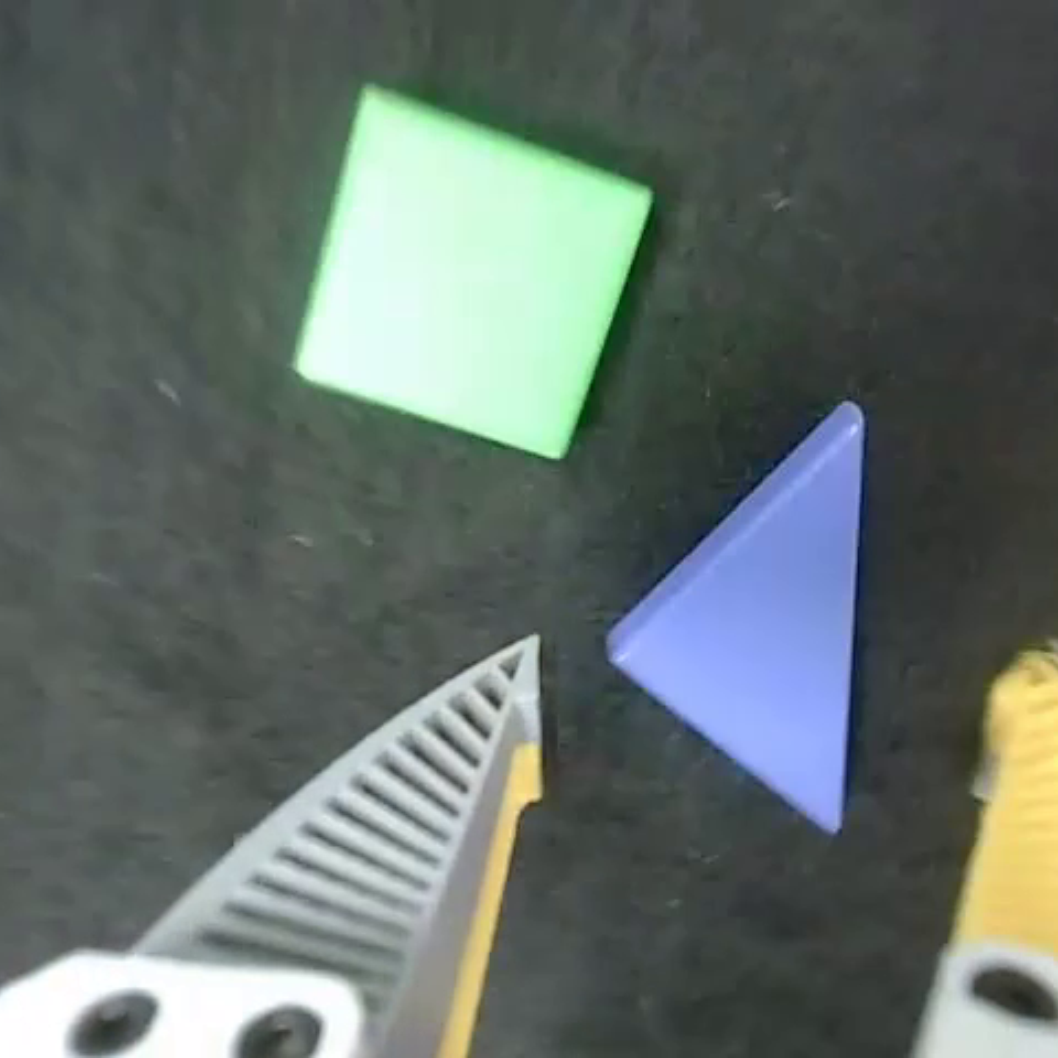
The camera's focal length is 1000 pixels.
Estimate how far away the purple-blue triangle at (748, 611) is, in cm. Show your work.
Physical size ≈ 3.0 cm
Endpoints: (635, 606), (853, 617)
Size in pixels = sqrt((853 - 635)^2 + (617 - 606)^2) = 218 px
Depth = focal length * physical size / size in pixels = 1000 * 3.0 / 218 = 13.8 cm
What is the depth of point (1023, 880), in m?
0.09
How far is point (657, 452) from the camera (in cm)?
13.4
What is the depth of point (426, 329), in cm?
11.9
